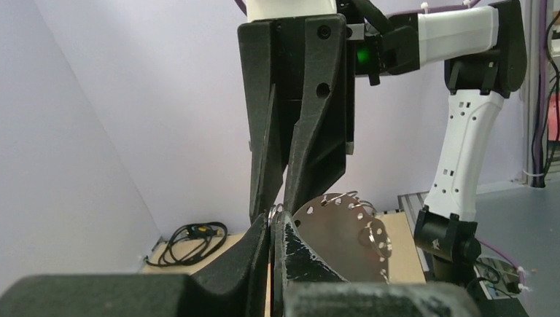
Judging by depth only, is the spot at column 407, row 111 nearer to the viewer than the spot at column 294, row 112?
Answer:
Nope.
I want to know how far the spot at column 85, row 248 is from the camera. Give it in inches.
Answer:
29.5 in.
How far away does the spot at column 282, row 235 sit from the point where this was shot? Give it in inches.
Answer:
4.4 in.
